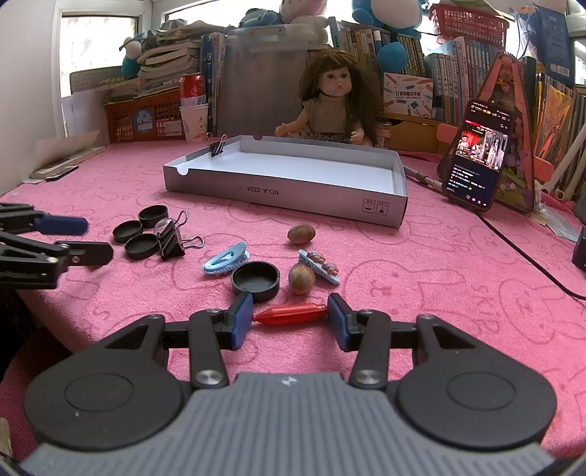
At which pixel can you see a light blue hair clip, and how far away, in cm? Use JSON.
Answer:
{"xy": [225, 262], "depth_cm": 19.7}

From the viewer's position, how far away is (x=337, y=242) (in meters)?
0.242

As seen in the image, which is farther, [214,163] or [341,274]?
[214,163]

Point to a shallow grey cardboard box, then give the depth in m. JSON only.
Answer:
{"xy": [286, 190], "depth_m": 0.284}

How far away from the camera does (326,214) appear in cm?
28.3

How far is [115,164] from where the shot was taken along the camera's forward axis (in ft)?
1.602

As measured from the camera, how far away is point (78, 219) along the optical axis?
0.686 feet

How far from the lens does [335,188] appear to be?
266mm

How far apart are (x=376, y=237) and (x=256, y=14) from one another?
0.717 metres

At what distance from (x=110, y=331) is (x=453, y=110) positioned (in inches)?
27.55

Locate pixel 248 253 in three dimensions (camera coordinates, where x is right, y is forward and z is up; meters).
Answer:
(-0.032, 0.212, -0.016)

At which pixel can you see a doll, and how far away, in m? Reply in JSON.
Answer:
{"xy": [335, 106], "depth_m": 0.506}

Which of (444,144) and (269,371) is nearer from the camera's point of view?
(269,371)

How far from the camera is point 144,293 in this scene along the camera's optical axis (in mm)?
177

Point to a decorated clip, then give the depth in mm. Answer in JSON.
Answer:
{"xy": [318, 269], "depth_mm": 192}

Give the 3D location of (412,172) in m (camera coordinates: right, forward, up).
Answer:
(0.197, 0.401, 0.099)

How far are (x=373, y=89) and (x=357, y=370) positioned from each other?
22.01 inches

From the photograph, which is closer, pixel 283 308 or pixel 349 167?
pixel 283 308

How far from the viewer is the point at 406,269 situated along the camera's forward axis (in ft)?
0.684

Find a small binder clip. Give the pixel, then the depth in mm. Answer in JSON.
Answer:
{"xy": [218, 146], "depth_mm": 433}

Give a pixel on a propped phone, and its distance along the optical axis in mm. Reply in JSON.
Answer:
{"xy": [476, 161], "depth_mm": 308}

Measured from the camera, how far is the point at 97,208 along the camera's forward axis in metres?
0.300

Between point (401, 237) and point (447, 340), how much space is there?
189mm
